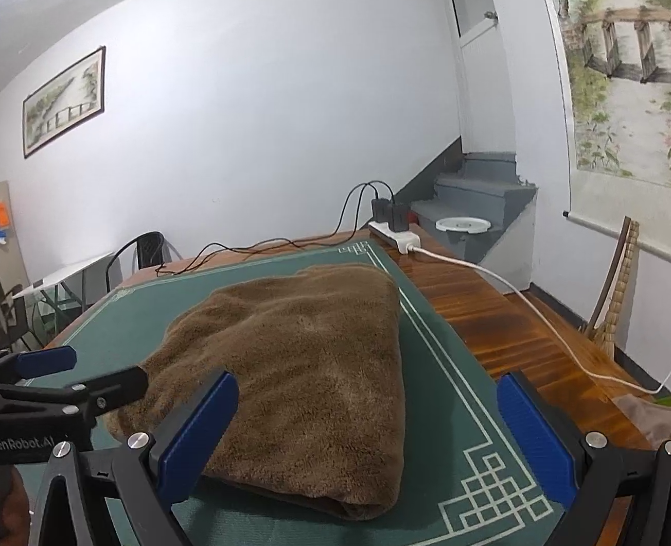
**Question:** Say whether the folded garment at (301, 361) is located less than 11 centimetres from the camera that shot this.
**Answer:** No

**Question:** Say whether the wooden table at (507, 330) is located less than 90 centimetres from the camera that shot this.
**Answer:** Yes

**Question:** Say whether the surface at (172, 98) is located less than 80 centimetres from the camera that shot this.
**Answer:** No

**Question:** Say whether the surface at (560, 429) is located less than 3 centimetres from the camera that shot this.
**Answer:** No

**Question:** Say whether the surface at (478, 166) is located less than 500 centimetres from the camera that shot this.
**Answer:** Yes

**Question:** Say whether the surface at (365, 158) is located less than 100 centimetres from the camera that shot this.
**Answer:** No

